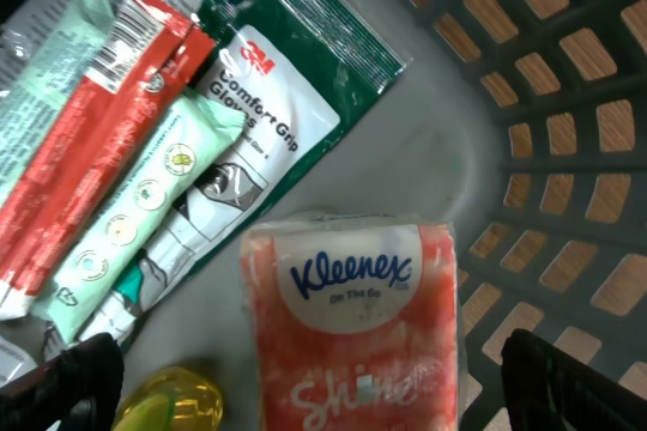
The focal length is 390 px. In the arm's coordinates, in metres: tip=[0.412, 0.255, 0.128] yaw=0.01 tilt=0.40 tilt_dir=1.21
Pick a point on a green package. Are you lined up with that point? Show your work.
Green package: at (200, 126)
Going straight down, the gripper lands at: (308, 353)
Gap right in the picture ≈ -0.034 m
Gap up in the picture ≈ 0.064 m
Picture right, in the arm's axes = (cos(yaw), sin(yaw)) = (cos(0.01), sin(0.01)) = (1.000, 0.010)
Picture up, in the arm's axes = (-sin(yaw), cos(yaw)) = (-0.010, 1.000)
Move = gap right * picture right + gap up * picture up = -0.034 * (1.000, 0.010) + 0.064 * (-0.010, 1.000) = (-0.035, 0.064) m
New position = tip + move = (0.412, 0.255) + (-0.035, 0.064) = (0.377, 0.319) m
Distance to move = sqrt((-0.035)^2 + 0.064^2) = 0.073 m
Lined up (within 0.02 m)? 0.073 >= 0.02, so no
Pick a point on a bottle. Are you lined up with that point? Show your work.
Bottle: at (176, 401)
Going straight down, the gripper lands at: (308, 353)
Gap right in the picture ≈ -0.048 m
Gap up in the picture ≈ -0.055 m
Picture right, in the arm's axes = (cos(yaw), sin(yaw)) = (cos(0.01), sin(0.01)) = (1.000, 0.010)
Picture up, in the arm's axes = (-sin(yaw), cos(yaw)) = (-0.010, 1.000)
Move = gap right * picture right + gap up * picture up = -0.048 * (1.000, 0.010) + (-0.055) * (-0.010, 1.000) = (-0.047, -0.055) m
New position = tip + move = (0.412, 0.255) + (-0.047, -0.055) = (0.365, 0.200) m
Distance to move = sqrt((-0.047)^2 + (-0.055)^2) = 0.072 m
Lined up (within 0.02 m)? 0.072 >= 0.02, so no
